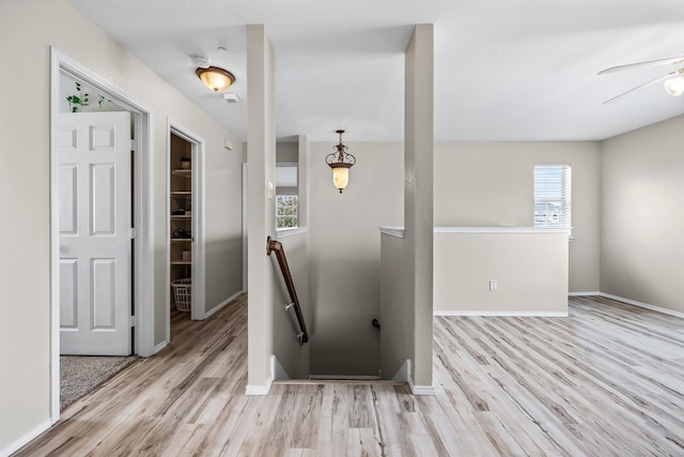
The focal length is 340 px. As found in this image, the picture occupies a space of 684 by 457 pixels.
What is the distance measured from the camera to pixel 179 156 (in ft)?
15.5

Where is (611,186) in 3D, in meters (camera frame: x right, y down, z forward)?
(3.97, -0.61, 4.97)

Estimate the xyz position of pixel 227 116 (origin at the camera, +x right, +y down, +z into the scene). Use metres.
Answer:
(-1.35, -1.32, 3.97)

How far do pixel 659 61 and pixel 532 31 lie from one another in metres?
0.73

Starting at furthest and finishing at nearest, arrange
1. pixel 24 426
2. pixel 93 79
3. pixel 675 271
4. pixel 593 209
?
pixel 593 209, pixel 675 271, pixel 93 79, pixel 24 426

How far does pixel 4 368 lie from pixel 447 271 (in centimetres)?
395

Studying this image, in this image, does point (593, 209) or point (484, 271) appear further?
point (593, 209)

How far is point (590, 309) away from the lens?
439cm

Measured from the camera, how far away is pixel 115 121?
2676 mm

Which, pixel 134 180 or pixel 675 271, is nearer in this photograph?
pixel 134 180

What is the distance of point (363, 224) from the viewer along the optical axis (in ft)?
17.7

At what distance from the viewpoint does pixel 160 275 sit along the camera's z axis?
2.92 m

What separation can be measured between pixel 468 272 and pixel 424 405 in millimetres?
2499

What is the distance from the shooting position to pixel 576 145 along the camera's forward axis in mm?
5172

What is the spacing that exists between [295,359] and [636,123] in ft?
16.6

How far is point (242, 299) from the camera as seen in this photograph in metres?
4.87

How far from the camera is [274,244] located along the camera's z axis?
7.54 feet

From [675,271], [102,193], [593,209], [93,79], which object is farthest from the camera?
[593,209]

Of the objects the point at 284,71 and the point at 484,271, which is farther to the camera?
the point at 484,271

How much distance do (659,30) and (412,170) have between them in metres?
1.83

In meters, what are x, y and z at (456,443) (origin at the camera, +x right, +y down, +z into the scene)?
(0.57, 1.07, 1.68)

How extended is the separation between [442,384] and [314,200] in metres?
3.60

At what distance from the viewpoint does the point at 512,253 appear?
4.19 meters
